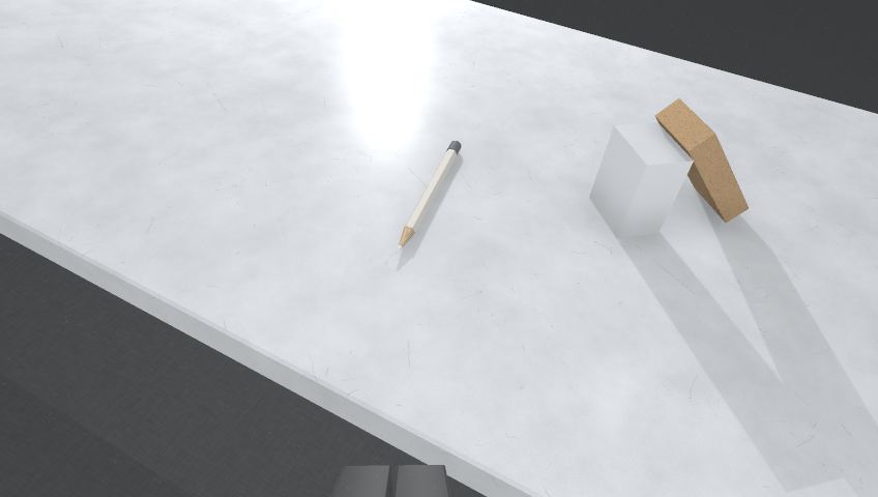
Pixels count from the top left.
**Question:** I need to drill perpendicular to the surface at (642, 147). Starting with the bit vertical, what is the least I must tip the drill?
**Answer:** 0°

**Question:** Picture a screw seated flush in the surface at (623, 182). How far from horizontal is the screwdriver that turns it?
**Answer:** 0°

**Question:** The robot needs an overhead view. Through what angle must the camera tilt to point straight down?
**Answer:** 46°

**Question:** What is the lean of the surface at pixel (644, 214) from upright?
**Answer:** 0°

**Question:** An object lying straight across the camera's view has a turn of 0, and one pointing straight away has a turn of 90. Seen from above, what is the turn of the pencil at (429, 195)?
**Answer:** 72°

